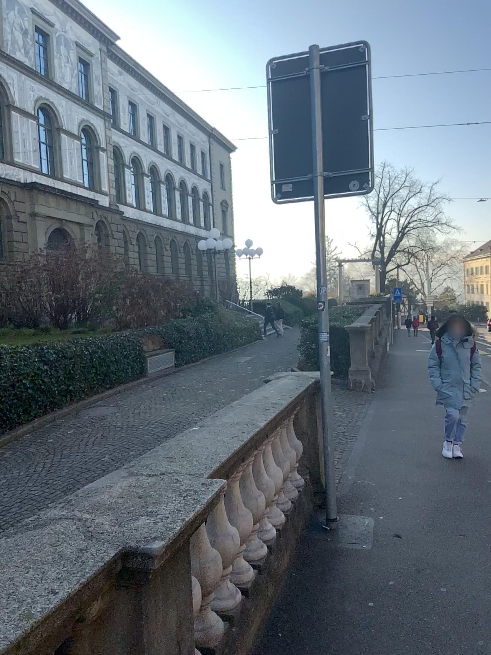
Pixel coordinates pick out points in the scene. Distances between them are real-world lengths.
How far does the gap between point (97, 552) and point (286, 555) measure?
2.50 m

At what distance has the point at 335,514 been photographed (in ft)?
13.4

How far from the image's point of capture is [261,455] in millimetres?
3064

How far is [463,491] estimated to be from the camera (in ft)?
15.3

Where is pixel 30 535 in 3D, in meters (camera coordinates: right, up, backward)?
(-0.50, -0.50, -1.27)

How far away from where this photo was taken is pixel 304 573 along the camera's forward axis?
3260mm

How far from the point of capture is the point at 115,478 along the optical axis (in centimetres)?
169

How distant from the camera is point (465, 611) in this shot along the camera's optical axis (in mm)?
2854

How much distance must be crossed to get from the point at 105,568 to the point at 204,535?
113 cm

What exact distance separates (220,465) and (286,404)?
125 cm

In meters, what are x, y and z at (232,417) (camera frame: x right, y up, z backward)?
(-0.06, -0.48, -2.68)

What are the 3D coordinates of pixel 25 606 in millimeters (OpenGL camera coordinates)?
(-404, -528, -1003)

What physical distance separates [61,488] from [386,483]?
3.81 meters

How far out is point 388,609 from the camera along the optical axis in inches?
113

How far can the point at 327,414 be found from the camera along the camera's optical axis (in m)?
3.98

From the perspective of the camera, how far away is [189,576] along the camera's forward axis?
1.76 m
